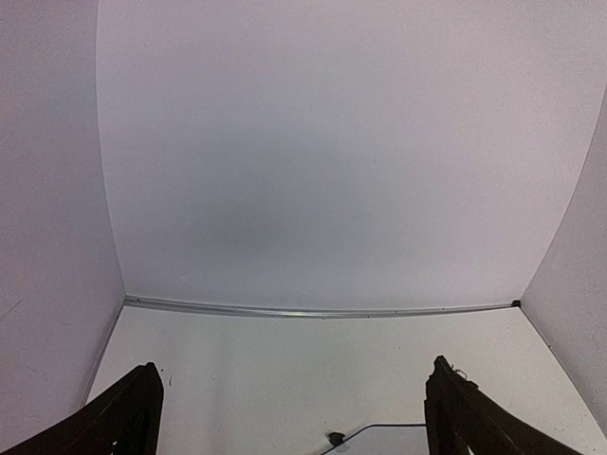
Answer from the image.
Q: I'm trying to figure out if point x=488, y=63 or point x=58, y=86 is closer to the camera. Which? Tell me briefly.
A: I'd say point x=58, y=86.
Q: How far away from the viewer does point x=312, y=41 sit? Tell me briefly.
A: Close to 48.4 cm.
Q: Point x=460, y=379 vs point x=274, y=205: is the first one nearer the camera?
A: yes
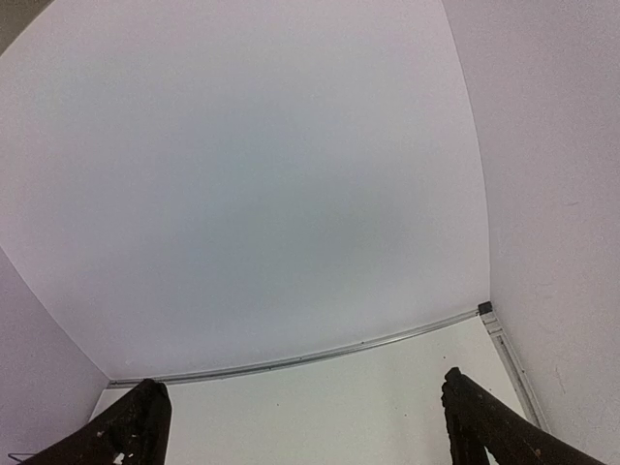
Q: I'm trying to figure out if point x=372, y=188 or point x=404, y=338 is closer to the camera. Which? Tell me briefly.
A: I'd say point x=372, y=188.
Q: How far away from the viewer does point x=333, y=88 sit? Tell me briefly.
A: Close to 46.9 cm.
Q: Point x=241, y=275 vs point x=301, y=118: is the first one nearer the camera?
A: no
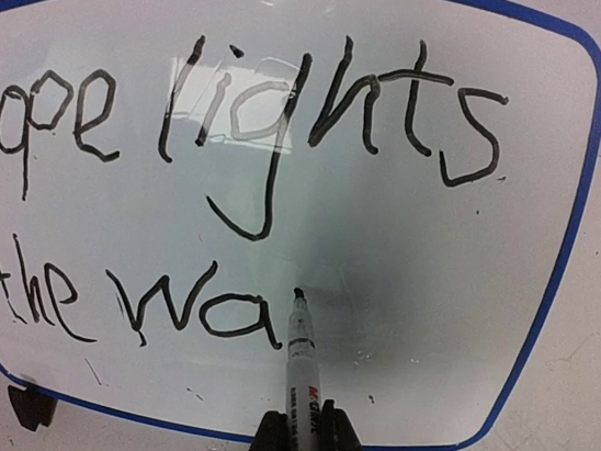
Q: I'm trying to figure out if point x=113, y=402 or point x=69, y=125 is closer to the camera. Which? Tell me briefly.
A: I'd say point x=69, y=125.
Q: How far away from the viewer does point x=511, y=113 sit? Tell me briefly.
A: Close to 11.8 cm.
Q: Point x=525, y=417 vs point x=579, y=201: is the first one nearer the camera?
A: no
